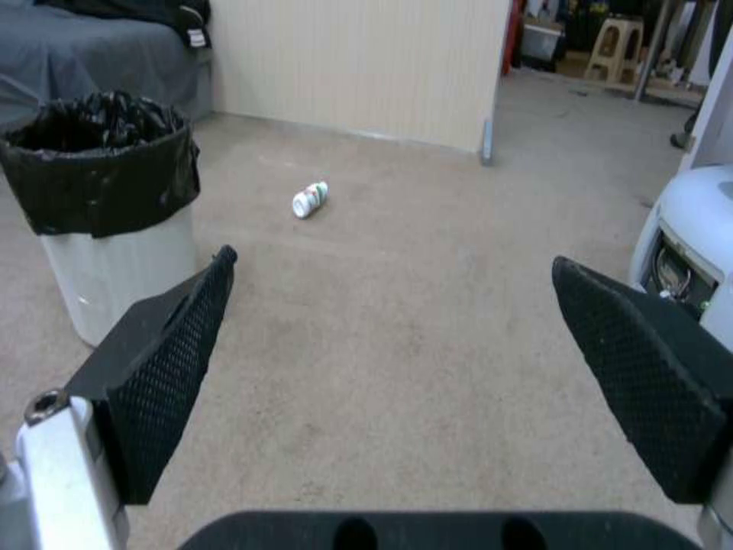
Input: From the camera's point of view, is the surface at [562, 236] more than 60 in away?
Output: No
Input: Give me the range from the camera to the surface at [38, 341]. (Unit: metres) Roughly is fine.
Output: 0.61 m from the camera.
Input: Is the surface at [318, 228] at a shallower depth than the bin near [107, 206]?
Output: No
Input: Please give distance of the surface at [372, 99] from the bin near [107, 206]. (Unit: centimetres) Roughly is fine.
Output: It comes to 123 cm.
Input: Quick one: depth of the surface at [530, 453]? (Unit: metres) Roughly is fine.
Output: The surface at [530, 453] sits about 0.52 m away.
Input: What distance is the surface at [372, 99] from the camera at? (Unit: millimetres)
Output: Maybe 1578 mm.
